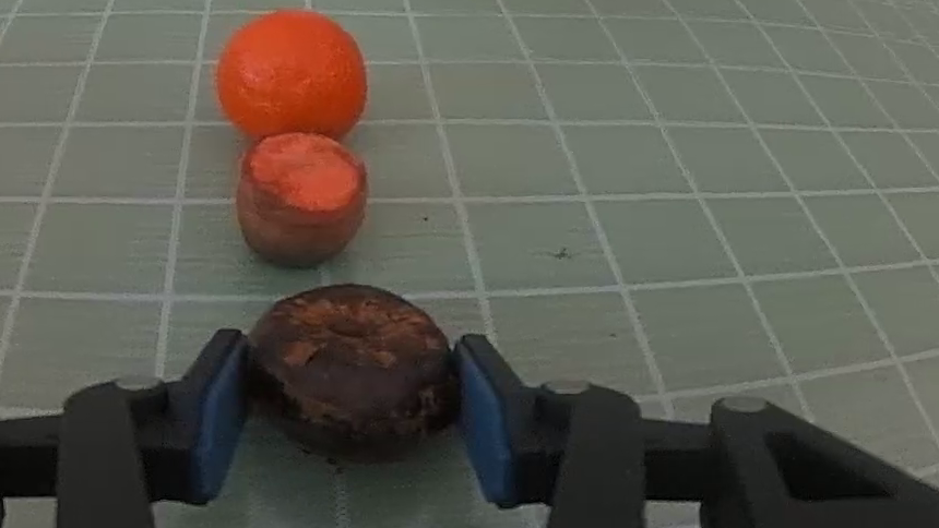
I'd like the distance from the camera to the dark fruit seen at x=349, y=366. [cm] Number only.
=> 12.2
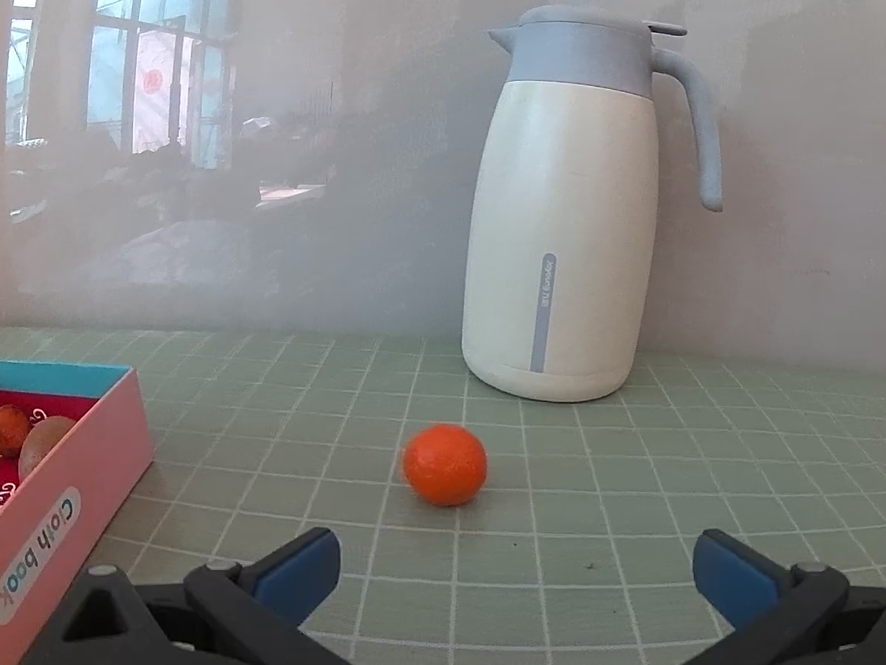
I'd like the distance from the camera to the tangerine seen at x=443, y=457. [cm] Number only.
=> 24.6
